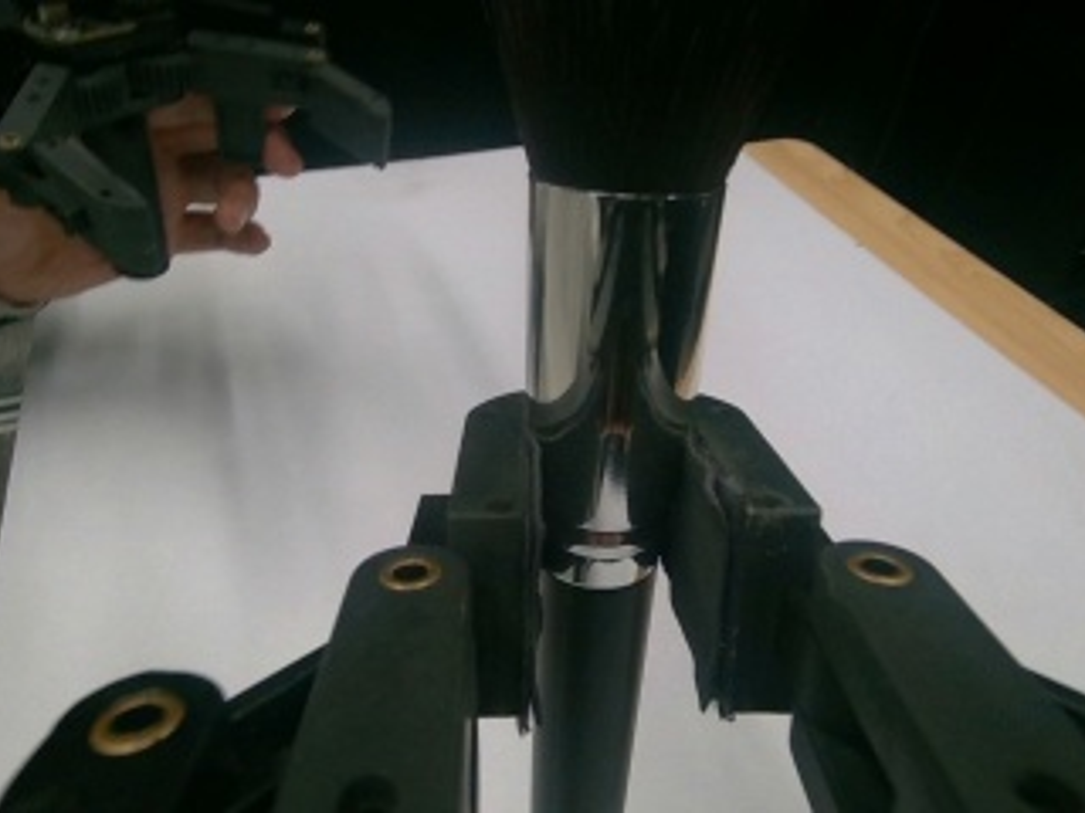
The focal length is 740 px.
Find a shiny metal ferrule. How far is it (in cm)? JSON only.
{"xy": [622, 245], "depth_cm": 7.5}
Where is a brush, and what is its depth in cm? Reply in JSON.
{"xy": [639, 76], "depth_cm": 6.4}
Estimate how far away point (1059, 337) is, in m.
0.450
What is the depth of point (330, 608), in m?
0.279
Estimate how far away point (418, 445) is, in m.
0.341
